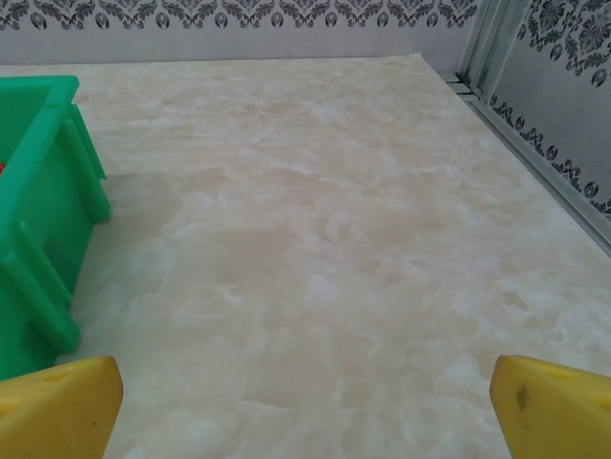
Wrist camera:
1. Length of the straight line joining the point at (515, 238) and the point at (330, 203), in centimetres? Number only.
12.4
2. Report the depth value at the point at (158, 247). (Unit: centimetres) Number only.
22.6
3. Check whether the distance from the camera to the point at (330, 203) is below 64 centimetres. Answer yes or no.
Yes
